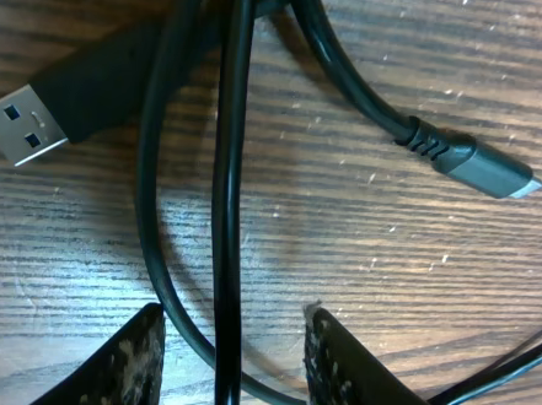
### Estimate the sideways and vertical offset of the smaller plug seen at (465,158) from the gripper's line of sight.
right 5.5 cm, up 3.6 cm

### how far forward along the gripper's pointing direction is the smaller plug seen at (465,158) relative to the finger tips
1.8 cm

